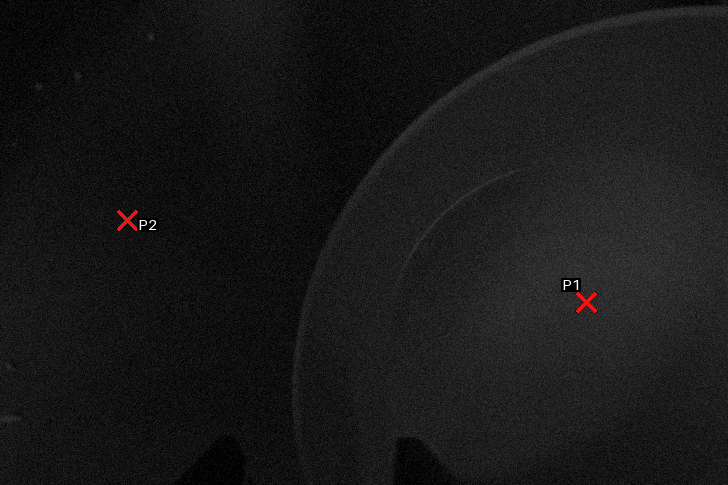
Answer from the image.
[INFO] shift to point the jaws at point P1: 61 mm right; 14 mm up
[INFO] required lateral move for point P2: left
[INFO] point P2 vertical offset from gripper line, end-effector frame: 25 mm up
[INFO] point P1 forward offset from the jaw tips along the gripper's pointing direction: 34 mm
